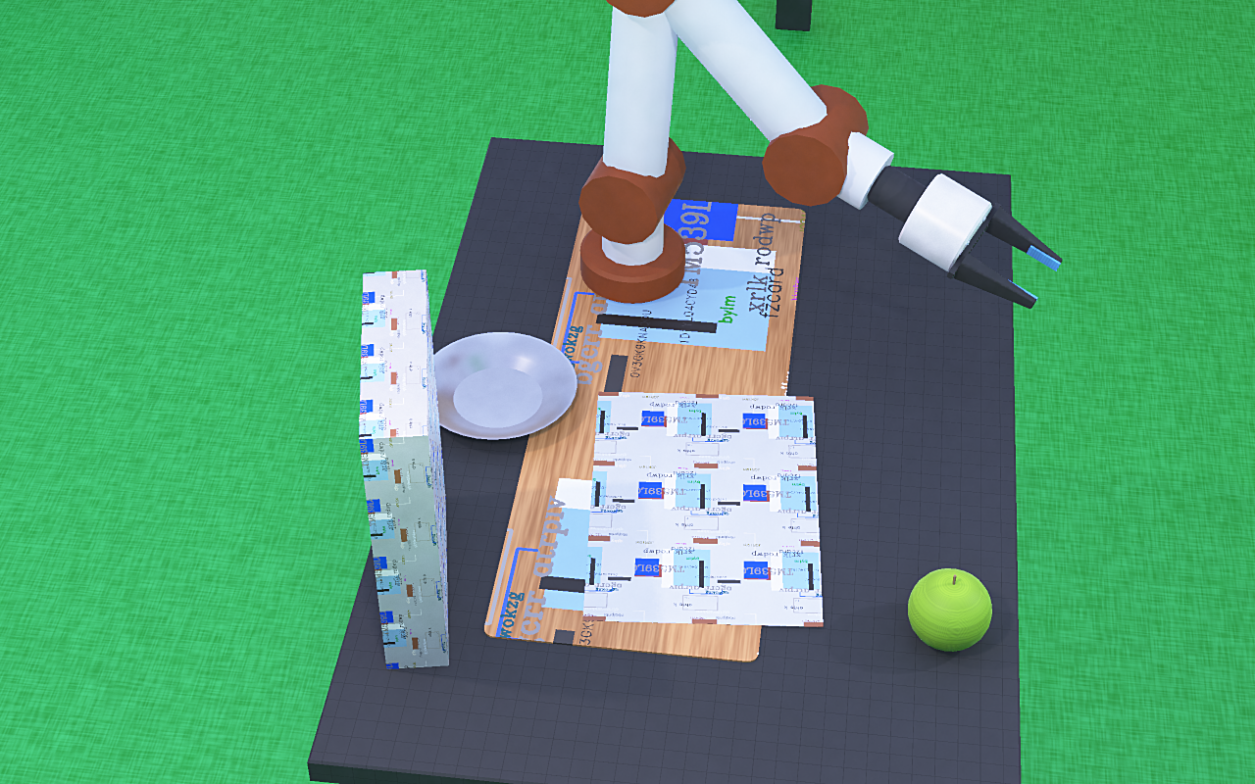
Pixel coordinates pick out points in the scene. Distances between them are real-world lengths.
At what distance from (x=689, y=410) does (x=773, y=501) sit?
14.5 cm

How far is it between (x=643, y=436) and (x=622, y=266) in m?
0.220

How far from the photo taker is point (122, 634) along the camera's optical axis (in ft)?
10.062

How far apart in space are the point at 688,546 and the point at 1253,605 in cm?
149.2

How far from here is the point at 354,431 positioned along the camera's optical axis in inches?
133.19

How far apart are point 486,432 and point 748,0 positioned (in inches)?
98.88

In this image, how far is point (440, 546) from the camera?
1.761 meters

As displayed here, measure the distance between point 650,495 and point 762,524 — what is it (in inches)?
4.29

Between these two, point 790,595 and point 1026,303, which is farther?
point 1026,303

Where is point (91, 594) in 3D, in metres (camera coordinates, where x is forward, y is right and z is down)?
(3.125, -0.796, 0.301)

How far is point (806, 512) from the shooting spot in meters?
1.939

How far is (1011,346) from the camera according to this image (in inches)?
83.18

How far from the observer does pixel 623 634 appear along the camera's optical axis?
1830 mm

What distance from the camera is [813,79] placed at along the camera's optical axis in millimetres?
4120

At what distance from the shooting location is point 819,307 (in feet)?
7.080

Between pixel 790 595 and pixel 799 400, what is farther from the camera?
pixel 799 400

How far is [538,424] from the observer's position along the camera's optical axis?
200.1 centimetres

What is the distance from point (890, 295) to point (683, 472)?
0.342m

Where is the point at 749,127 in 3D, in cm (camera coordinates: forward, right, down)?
(400.1, 23.2, -50.2)

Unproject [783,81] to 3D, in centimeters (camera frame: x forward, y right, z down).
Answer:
(199.5, 14.8, -29.4)
